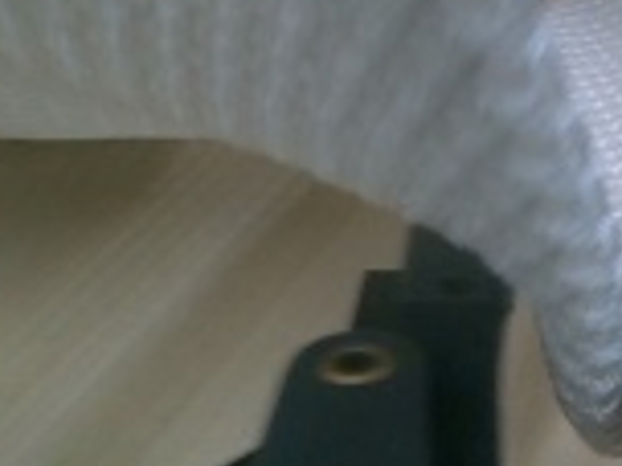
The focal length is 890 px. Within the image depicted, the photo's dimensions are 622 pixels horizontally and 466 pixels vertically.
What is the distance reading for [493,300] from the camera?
80mm

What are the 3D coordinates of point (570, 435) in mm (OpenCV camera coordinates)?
(39, 31, 132)

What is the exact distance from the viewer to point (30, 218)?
156 millimetres

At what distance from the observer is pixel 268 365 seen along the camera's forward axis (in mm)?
139

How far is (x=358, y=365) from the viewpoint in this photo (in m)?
0.07

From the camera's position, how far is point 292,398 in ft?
0.23

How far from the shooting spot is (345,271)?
0.15 m

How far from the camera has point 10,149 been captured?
167 millimetres

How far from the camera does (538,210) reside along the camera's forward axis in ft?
0.24

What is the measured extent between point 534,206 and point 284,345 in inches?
2.90

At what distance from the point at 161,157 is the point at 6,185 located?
2.5 centimetres

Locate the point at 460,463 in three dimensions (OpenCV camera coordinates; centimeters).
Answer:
(1.3, 2.0, 7.7)

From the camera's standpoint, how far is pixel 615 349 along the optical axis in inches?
3.27

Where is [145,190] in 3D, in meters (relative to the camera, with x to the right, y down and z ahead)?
(-0.027, -0.008, 0.160)
